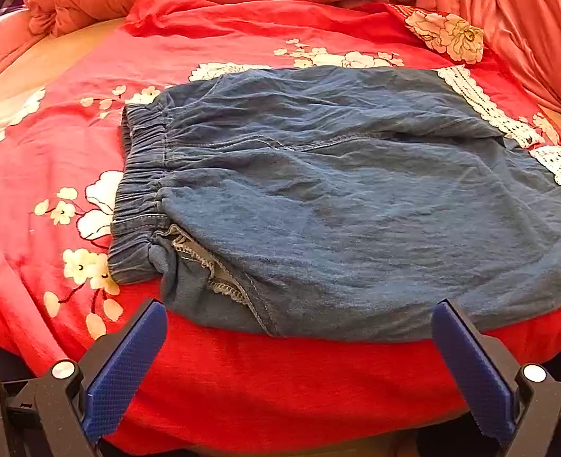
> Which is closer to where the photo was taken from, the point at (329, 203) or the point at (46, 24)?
The point at (329, 203)
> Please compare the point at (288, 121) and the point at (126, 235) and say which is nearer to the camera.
The point at (126, 235)
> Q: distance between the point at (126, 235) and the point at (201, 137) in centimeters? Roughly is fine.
12 cm
